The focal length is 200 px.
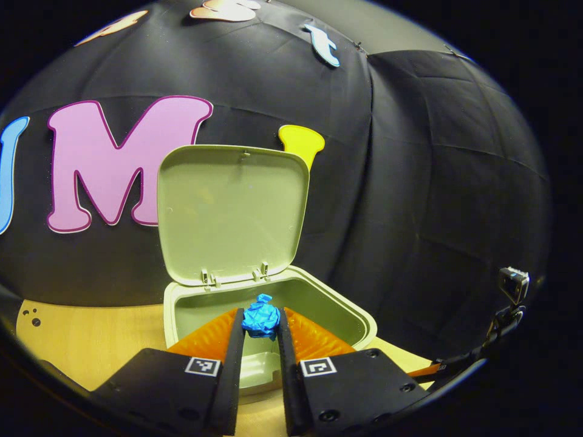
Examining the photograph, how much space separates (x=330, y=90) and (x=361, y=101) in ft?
0.604

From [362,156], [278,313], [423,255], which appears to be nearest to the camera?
[278,313]

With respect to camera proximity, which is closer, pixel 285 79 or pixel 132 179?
pixel 132 179

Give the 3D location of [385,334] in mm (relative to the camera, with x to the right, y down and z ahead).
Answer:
(423, 533, 609)

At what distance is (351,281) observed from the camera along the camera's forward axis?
2.418 ft

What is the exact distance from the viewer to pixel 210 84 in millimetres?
290

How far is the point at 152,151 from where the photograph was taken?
27.7 cm

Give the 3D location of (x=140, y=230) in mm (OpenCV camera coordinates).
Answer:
(-308, 26, 313)

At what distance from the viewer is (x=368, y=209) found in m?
0.688

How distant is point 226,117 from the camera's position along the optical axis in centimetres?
34.4

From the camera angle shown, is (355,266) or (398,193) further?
(355,266)

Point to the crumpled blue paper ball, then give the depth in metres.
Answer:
[260, 318], 0.114 metres

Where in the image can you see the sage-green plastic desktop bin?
[354,318]

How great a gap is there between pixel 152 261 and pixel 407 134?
0.895m

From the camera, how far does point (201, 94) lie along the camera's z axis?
0.952ft

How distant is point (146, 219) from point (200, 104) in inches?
11.48

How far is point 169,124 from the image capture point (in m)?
0.277

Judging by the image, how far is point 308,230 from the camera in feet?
1.977

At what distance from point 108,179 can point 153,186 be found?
99 mm
